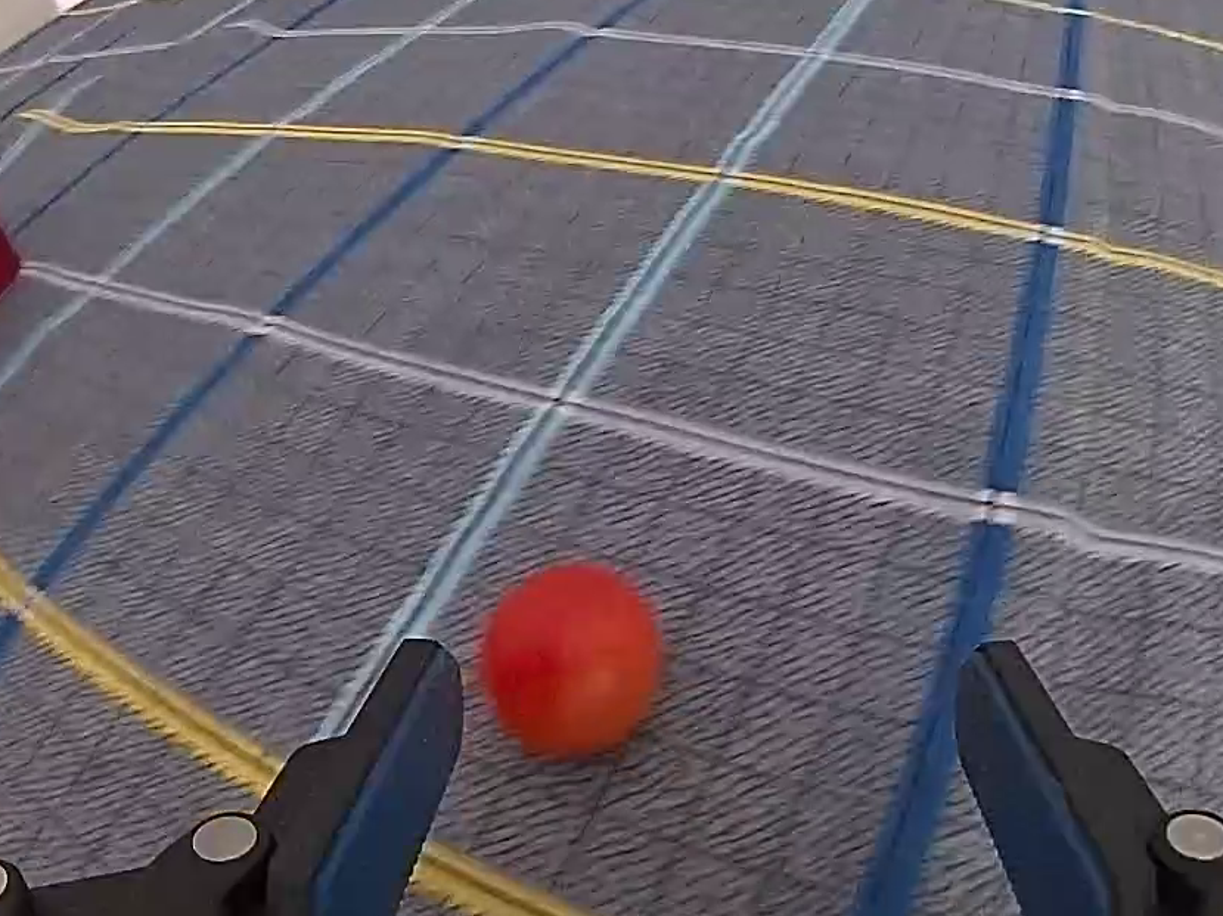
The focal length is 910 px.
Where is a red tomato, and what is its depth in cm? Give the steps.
Pixel: (573, 661)
Edge pixels: (550, 565), (591, 758)
Size in the image = sqrt((591 - 550)^2 + (758 - 565)^2) = 197 px
Real size: about 3.4 cm
Distance from the camera = focal length * real size / size in the image = 910 * 3.4 / 197 = 15.7 cm
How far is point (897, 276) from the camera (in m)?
0.25
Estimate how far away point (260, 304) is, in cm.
26.2
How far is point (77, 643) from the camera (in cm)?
17.6
